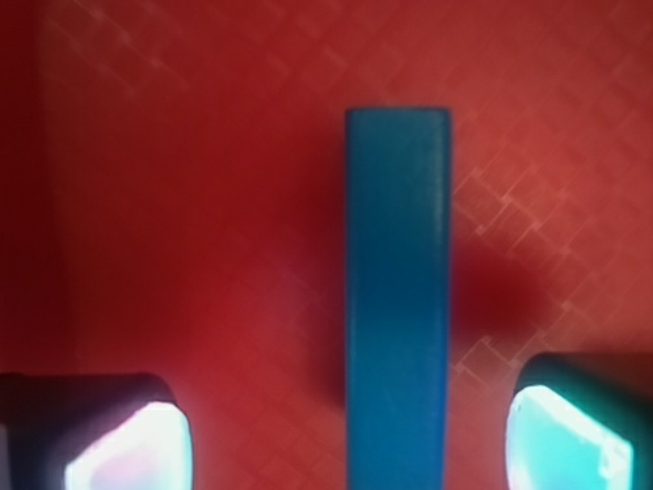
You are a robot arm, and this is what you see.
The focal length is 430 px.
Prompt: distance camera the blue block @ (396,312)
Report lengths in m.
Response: 0.08 meters.

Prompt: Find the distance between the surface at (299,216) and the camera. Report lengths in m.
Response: 0.09 meters.

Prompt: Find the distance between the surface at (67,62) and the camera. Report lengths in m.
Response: 0.09 meters.

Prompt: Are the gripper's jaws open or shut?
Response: open

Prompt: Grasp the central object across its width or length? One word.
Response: width

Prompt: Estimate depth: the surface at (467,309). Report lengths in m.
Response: 0.09 meters.

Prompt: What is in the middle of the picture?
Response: a long blue block

